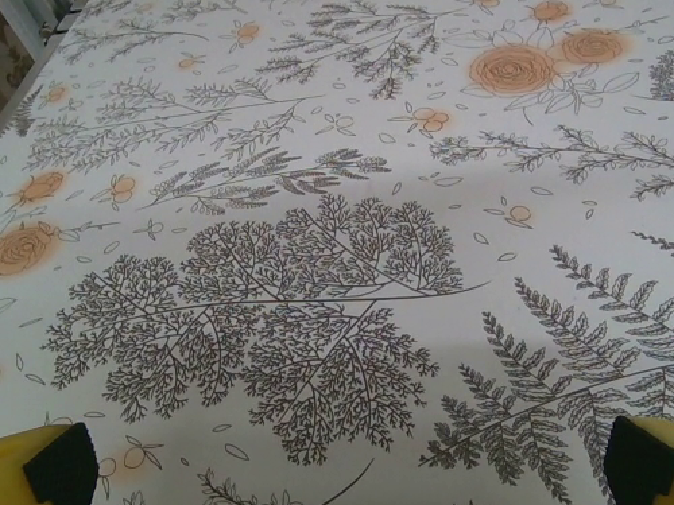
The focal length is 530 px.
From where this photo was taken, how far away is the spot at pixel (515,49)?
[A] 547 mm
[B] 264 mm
B

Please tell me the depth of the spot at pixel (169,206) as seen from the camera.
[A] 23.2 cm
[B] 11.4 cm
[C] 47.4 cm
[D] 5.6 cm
A

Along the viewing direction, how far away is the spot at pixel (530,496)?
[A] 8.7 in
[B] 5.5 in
B

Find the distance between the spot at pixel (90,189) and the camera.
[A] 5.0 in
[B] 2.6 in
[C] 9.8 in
C

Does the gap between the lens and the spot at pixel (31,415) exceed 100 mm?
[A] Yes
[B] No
A

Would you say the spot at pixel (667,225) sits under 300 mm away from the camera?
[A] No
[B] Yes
B

